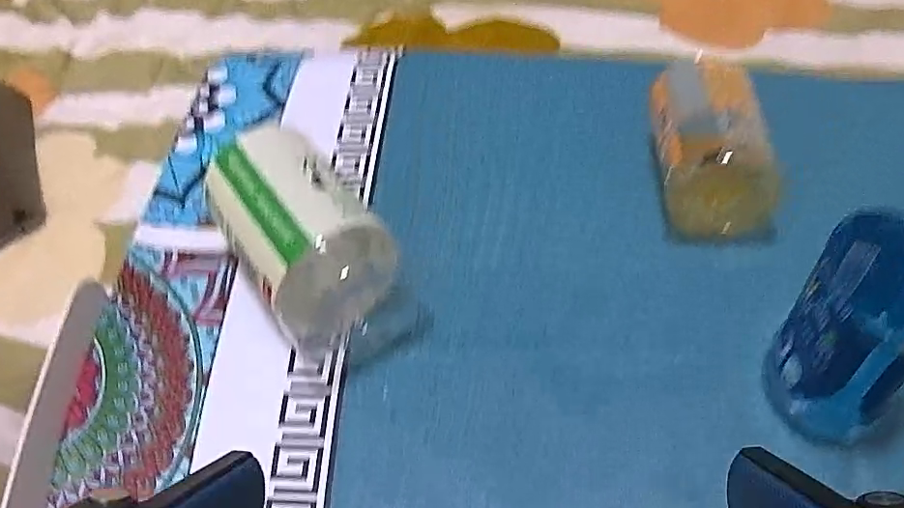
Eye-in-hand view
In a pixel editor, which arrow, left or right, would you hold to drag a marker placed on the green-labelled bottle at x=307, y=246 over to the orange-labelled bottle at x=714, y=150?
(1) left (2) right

2

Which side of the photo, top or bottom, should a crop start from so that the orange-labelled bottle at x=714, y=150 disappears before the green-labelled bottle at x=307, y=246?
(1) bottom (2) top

2

